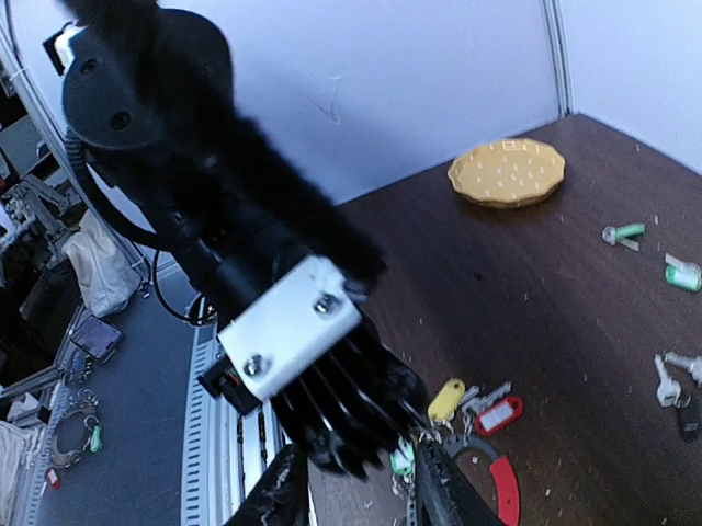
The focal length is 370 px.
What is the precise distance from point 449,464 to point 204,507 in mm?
372

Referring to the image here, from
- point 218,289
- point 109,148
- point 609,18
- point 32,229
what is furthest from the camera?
point 32,229

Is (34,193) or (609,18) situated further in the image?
(34,193)

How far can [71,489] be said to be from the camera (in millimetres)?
364

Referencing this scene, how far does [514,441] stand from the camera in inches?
11.14

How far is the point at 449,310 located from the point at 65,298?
150.54 inches

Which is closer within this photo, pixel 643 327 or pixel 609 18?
pixel 643 327

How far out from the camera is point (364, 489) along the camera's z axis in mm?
296

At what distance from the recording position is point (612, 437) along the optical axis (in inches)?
9.66

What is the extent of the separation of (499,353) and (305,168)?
1.679 feet

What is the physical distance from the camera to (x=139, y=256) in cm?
70.9

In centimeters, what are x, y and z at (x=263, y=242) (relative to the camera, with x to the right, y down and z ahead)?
(-4.0, -0.8, 16.0)

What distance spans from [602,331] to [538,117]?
0.59 meters

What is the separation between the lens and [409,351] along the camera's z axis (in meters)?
0.40

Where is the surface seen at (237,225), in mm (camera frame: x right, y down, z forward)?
(-52, -15, 159)

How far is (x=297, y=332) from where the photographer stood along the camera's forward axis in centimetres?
9.9

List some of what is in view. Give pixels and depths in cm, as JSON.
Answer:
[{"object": "yellow dish", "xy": [507, 172], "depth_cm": 57.0}]

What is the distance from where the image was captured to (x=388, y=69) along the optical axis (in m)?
0.63
